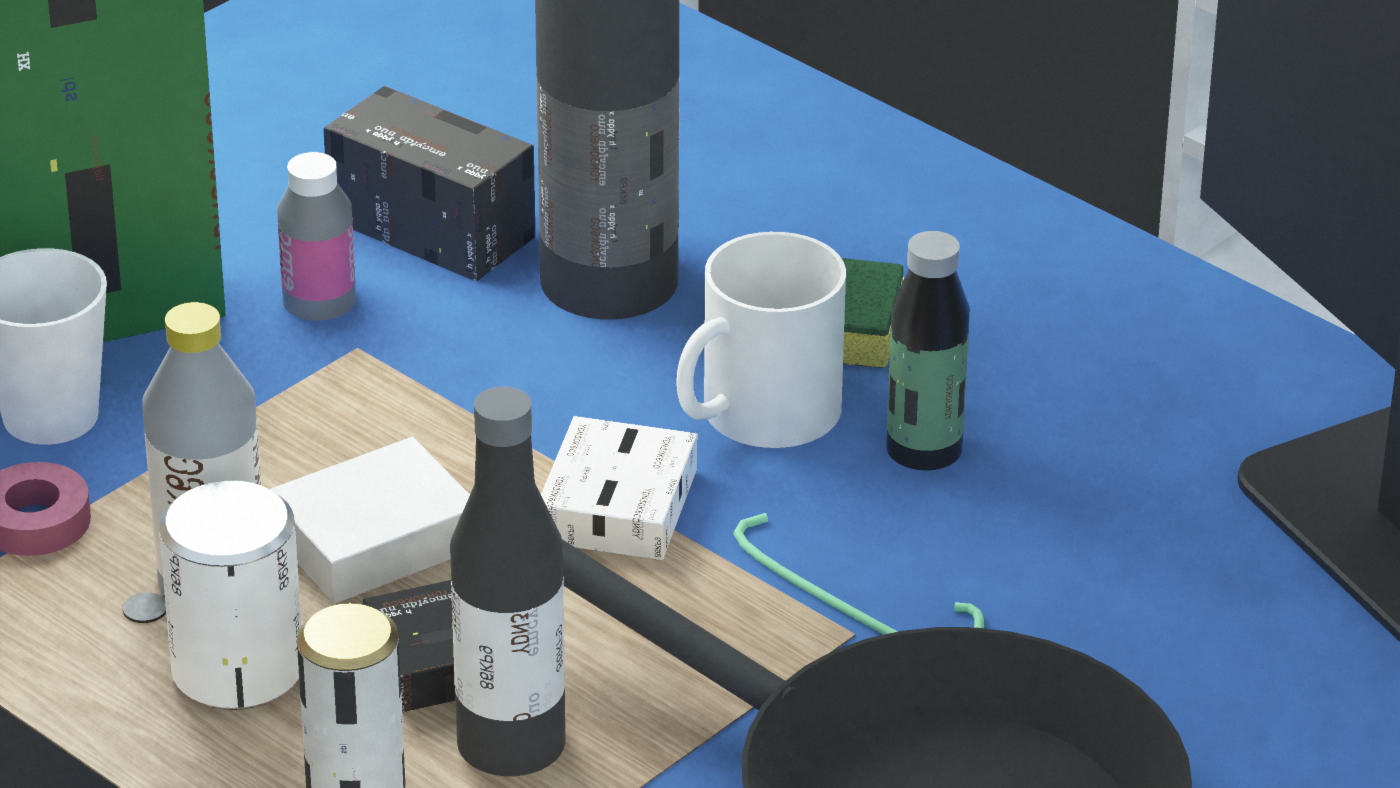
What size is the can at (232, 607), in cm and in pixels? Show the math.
Actual span ≈ 12.7 cm
Edge pixels: (224, 481), (239, 709)
Apparent span = sqrt((239 - 224)^2 + (709 - 481)^2) = 228 px
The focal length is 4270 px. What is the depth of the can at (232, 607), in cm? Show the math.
Depth = focal length * actual span / apparent span = 4270 * 12.7 / 228 = 237.8 cm
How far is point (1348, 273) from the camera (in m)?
2.524
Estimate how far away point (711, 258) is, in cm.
256.5
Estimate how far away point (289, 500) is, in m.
2.482
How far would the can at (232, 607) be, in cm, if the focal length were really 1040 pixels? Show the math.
Depth = focal length * actual span / apparent span = 1040 * 12.7 / 228 = 57.9 cm
